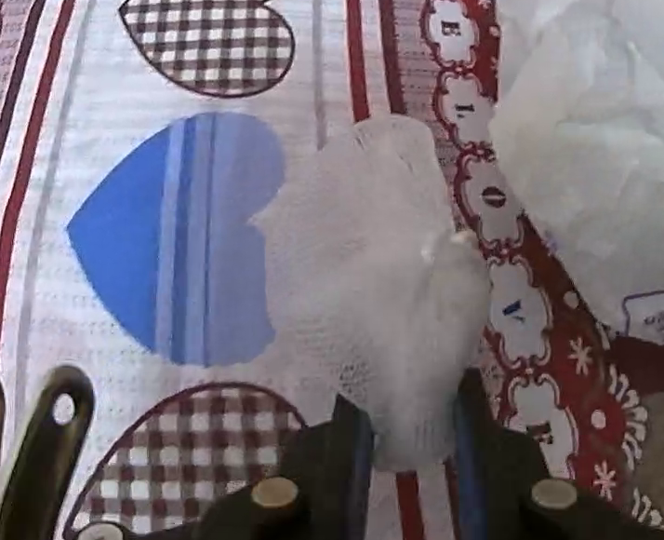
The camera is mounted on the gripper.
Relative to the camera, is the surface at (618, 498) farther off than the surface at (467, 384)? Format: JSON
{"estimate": true}
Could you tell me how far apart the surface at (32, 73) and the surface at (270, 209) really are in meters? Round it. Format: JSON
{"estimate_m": 0.11}
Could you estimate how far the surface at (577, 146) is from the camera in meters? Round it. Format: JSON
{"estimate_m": 0.12}
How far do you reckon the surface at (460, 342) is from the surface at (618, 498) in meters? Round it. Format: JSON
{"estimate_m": 0.09}
